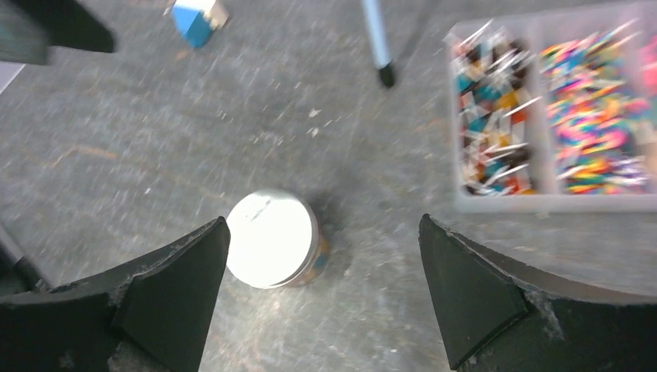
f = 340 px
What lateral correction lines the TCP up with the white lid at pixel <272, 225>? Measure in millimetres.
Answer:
45 mm left.
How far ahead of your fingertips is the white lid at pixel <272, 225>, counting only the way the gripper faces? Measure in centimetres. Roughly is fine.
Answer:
Approximately 7 cm.
